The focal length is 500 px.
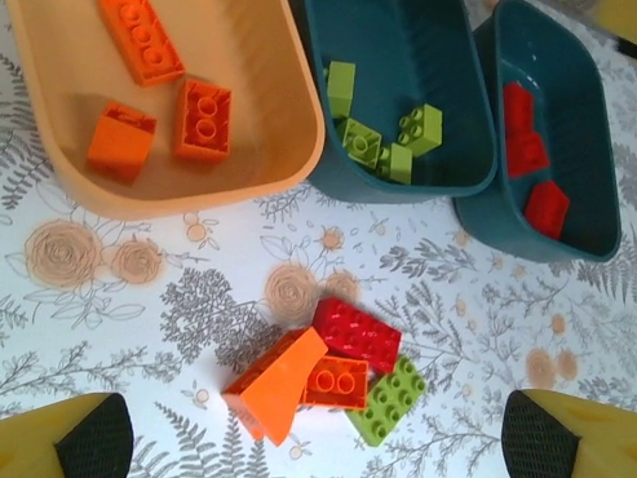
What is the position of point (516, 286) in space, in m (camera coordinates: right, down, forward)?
(0.185, 0.044, 0.474)

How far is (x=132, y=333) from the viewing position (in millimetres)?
292

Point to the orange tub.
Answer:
(239, 25)

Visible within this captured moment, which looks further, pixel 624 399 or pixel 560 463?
pixel 624 399

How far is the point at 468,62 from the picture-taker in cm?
42.2

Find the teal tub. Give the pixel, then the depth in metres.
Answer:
[393, 25], 0.469 metres

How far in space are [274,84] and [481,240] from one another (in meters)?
0.234

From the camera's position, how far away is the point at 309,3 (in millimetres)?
334

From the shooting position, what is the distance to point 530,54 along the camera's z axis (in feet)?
1.750

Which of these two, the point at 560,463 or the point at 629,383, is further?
the point at 629,383

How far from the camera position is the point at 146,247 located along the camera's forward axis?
308mm

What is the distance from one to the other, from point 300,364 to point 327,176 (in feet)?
0.422

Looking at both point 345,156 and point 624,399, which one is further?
point 624,399

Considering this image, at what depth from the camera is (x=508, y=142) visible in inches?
18.47

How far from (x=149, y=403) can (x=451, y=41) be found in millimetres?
372

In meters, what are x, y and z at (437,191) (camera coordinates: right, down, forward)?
(0.083, -0.033, 0.356)

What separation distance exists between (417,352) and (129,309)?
0.719 ft

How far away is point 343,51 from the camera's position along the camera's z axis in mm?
429

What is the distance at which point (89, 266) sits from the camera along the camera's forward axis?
28.9cm
